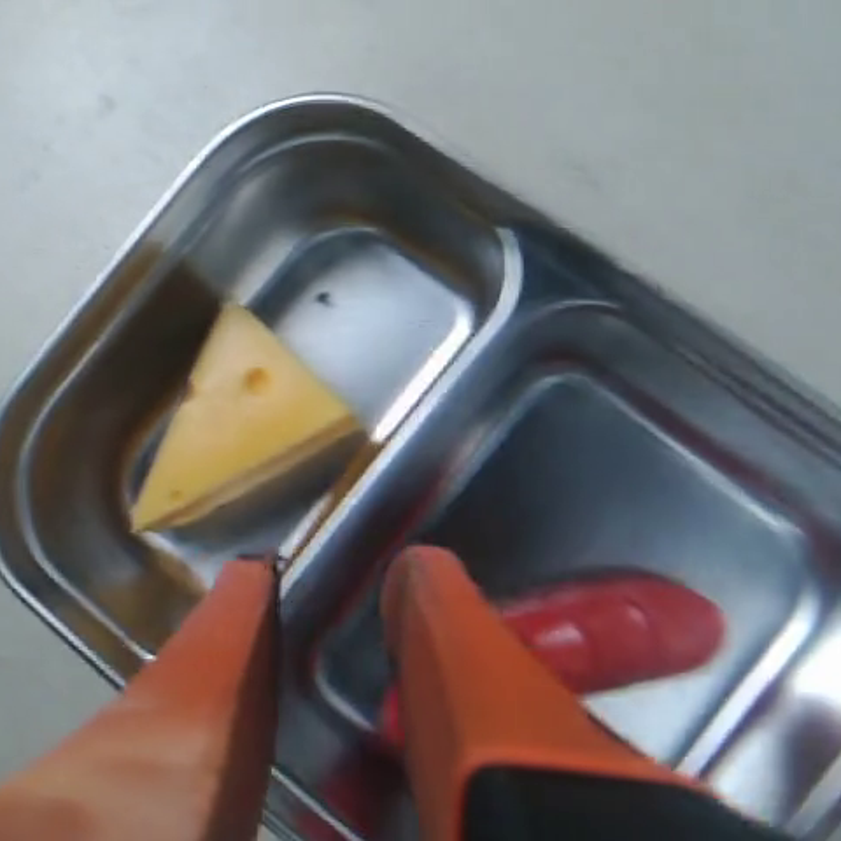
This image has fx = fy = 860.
<question>Which horizontal and vertical shift centers the end effector on the red sausage (cm)? Roughly is fine. Return JSON. Count left and down as positive.</question>
<answer>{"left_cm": -8, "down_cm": 7}</answer>
<question>distance gripper fingertips→the yellow cheese (cm)? Roughly is fine. Return JSON.</question>
<answer>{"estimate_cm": 13}</answer>
<question>Along the gripper's forward direction, how far do the fingertips have left to the red sausage (cm)? Roughly is fine. Return JSON.</question>
<answer>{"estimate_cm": 9}</answer>
